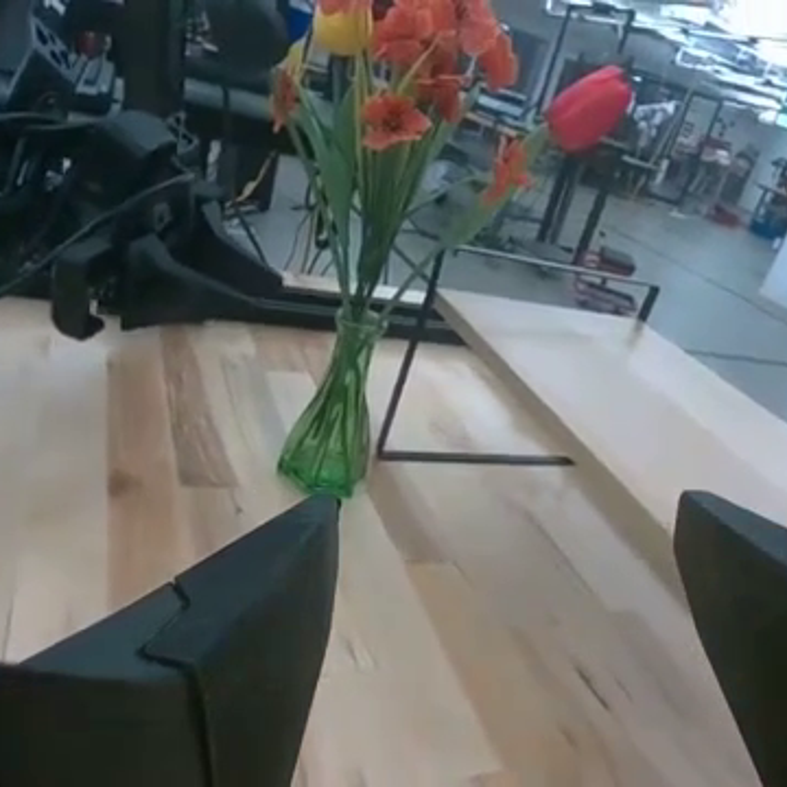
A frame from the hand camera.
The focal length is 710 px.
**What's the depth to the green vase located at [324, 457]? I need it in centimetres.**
Somewhere near 50.5 cm.

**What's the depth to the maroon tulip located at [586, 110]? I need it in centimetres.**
Somewhere near 38.7 cm.

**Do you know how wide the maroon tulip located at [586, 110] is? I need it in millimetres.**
About 34 mm across.

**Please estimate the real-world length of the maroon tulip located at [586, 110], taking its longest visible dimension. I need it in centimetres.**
Around 4.9 cm long.

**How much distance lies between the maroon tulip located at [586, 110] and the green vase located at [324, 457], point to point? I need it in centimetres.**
28.4 cm or so.

